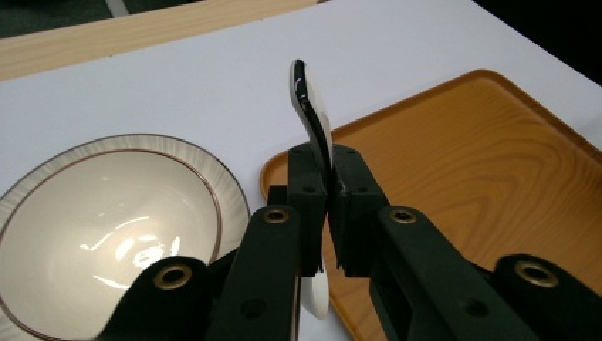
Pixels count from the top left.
Out of the tray at (460, 162) and the surface at (330, 172), closest to the camera is the surface at (330, 172).
From the viewpoint of this photo, the surface at (413, 222) is 7 centimeters away.
The z-distance from the camera to the spoon at (313, 120) is 9 centimeters.
Ranking the bowl at (107, 219) and the surface at (351, 185) by depth, the farther comes out as the bowl at (107, 219).
Between the surface at (477, 130) and the surface at (80, 22), the lens is nearest to the surface at (477, 130).
From where the picture was taken, the surface at (162, 309) is about 5 centimeters away.
The surface at (44, 294) sits 17 centimeters from the camera.
In the real scene, the spoon at (313, 120) and the surface at (477, 130) are separated by 35 centimeters, point to point.
